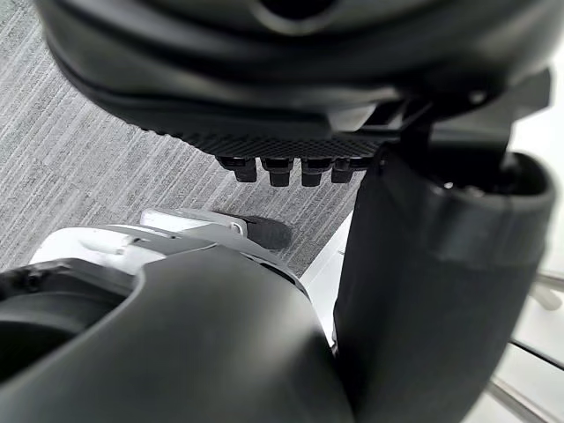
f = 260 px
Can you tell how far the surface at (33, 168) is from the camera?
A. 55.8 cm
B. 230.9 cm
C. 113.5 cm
A

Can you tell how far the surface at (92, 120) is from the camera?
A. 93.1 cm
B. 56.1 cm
B

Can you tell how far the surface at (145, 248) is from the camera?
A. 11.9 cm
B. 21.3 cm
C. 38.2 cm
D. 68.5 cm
A

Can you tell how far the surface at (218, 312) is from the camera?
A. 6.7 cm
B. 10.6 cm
A

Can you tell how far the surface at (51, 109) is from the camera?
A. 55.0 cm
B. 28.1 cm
A

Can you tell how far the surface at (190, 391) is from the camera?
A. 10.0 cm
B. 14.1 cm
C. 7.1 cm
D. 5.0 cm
D

